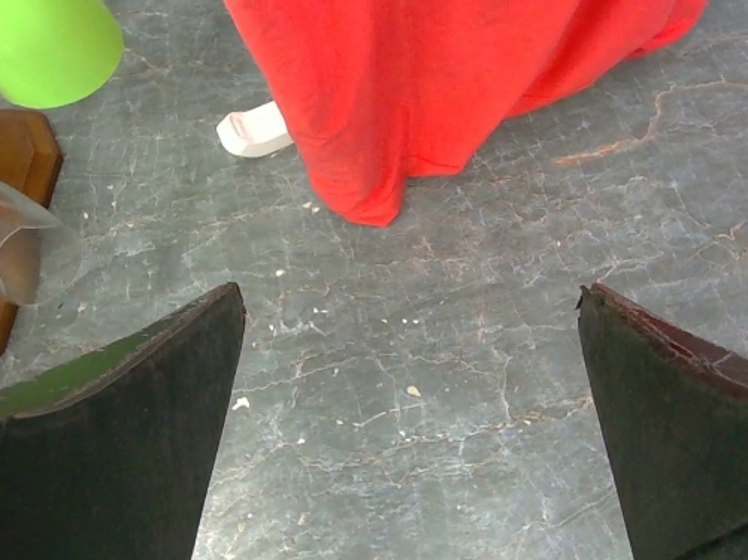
the red cloth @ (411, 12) from gripper fingertips (cm):
18.6
